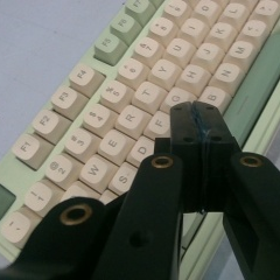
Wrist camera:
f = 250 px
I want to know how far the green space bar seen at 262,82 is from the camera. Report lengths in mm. roughly 149 mm
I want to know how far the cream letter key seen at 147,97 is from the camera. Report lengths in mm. roughly 157 mm
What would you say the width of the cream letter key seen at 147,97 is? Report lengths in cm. roughly 1.6 cm
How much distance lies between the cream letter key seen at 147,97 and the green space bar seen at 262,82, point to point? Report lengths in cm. roughly 6.9 cm
